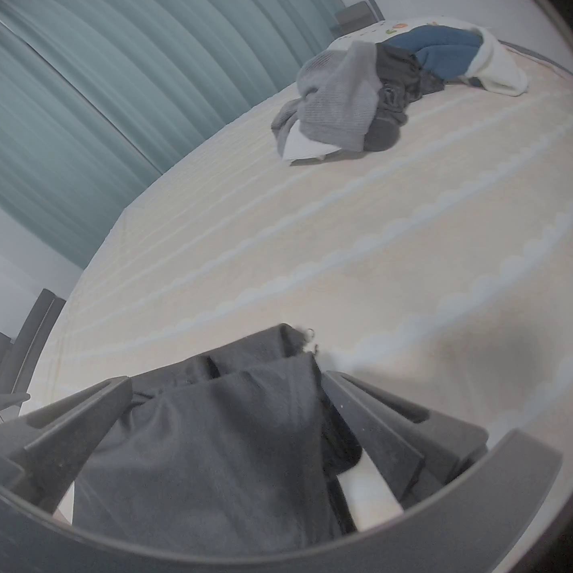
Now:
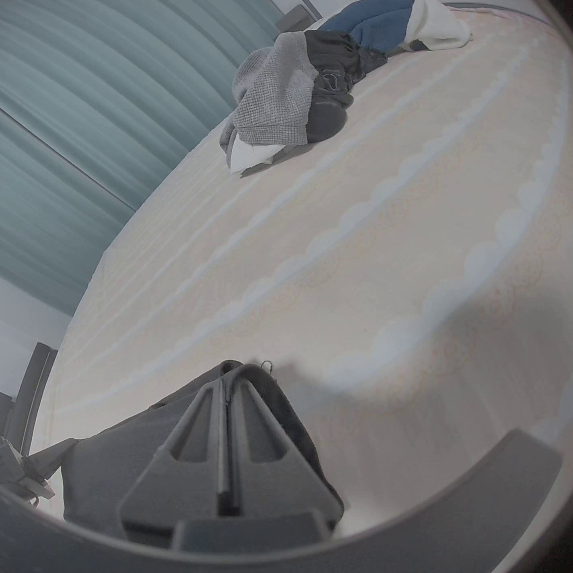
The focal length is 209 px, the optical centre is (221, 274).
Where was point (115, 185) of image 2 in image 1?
[145, 145]
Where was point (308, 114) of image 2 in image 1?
[369, 126]
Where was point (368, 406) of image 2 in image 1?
[386, 372]
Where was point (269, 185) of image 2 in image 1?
[320, 181]
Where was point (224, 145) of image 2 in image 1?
[275, 129]
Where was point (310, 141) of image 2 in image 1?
[364, 150]
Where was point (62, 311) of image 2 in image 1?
[69, 258]
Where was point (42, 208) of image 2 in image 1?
[67, 157]
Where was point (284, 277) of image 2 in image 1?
[330, 265]
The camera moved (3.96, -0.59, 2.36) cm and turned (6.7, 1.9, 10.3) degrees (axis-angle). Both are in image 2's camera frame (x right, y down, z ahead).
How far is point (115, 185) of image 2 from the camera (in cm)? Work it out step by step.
Match in image 1: (145, 145)
Lens distortion: too large to triangulate
Estimated depth ≈ 132.5 cm
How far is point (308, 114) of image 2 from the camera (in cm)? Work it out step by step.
Match in image 1: (369, 126)
Lens distortion: too large to triangulate
Estimated depth ≈ 17.4 cm
